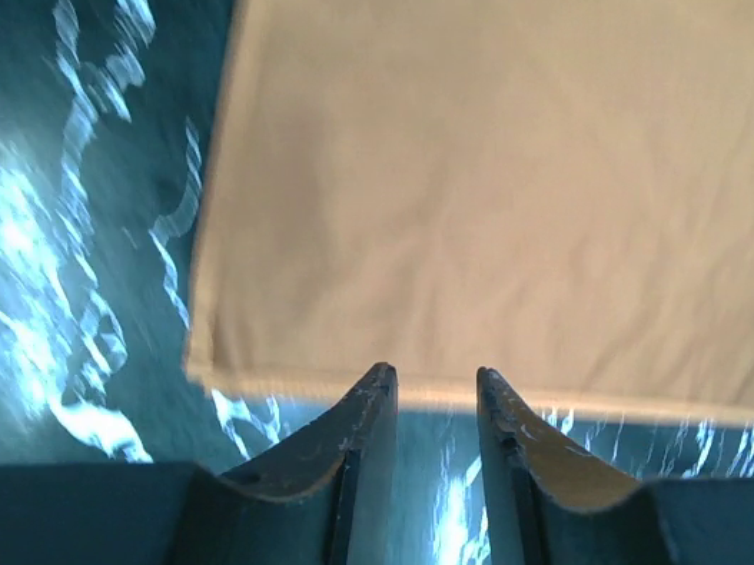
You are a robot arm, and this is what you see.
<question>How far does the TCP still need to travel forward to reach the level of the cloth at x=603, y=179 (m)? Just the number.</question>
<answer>0.141</answer>
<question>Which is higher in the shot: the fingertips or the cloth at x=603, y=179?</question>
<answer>the cloth at x=603, y=179</answer>
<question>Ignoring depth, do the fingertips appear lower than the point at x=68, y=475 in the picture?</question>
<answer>no</answer>
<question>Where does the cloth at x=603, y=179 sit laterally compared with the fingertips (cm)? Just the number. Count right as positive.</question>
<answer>+7.7</answer>
